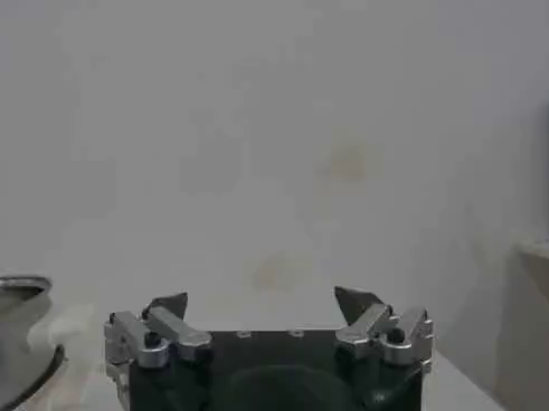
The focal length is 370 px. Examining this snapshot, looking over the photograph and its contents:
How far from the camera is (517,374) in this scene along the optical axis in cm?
68.6

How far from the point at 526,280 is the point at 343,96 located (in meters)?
0.462

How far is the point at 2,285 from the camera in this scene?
0.409 meters

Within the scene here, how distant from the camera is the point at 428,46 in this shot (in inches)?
25.35

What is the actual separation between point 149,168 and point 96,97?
0.490ft

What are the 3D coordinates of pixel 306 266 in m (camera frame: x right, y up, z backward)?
(0.055, -0.106, -0.643)

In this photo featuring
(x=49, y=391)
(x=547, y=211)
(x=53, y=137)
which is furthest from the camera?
(x=547, y=211)

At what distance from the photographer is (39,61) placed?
58.8cm

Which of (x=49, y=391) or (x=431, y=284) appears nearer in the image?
(x=49, y=391)

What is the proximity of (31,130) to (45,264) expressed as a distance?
0.234m

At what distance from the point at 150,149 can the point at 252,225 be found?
218 mm

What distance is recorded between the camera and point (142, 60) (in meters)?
0.602

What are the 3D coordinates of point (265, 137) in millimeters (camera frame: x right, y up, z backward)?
(-17, 115, -626)

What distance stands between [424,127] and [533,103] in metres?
0.198

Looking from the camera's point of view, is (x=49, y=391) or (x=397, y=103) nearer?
(x=49, y=391)

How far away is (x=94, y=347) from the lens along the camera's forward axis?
0.618 meters

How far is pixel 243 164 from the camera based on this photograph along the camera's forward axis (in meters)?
0.625

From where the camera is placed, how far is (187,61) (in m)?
0.608

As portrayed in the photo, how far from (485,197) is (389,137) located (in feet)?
0.659

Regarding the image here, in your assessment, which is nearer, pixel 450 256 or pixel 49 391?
pixel 49 391

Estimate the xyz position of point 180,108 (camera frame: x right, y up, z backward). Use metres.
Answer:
(-0.161, 0.164, -0.611)

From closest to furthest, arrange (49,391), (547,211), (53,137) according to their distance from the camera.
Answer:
(49,391), (53,137), (547,211)

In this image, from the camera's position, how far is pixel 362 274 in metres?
0.652
